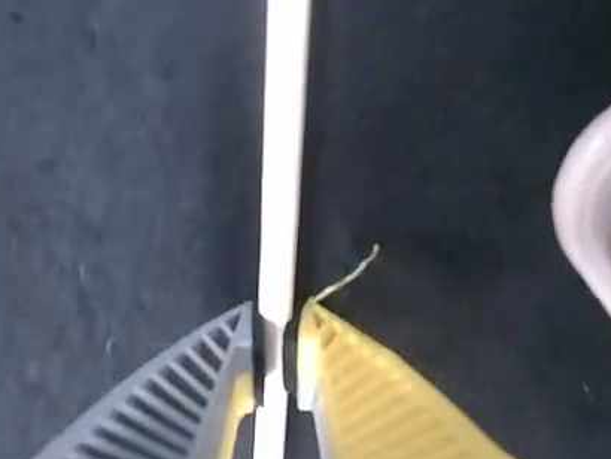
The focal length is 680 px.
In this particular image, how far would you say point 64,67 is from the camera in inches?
4.68

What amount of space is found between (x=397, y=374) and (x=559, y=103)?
0.06 meters

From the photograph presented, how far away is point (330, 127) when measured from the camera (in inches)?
4.81

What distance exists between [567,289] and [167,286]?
3.25 inches

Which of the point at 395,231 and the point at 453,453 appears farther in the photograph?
the point at 395,231

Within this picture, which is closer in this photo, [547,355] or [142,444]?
[142,444]

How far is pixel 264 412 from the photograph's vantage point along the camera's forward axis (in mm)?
143

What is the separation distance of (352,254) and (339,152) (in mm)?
22

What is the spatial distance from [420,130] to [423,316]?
4.2 centimetres

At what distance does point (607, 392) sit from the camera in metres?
0.15

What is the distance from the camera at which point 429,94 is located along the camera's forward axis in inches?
4.69

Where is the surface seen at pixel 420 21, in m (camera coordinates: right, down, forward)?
(0.019, -0.035, 0.113)

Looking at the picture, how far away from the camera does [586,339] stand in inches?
5.77

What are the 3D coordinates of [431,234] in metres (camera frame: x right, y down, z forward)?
(0.025, 0.001, 0.133)

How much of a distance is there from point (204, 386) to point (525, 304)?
0.07 m

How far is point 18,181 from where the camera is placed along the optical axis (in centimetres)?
12.8

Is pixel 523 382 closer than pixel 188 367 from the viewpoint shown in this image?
No

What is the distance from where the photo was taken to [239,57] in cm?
11.9

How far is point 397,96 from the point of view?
11.9cm

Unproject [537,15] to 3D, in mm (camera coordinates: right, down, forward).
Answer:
(38, -36, 113)
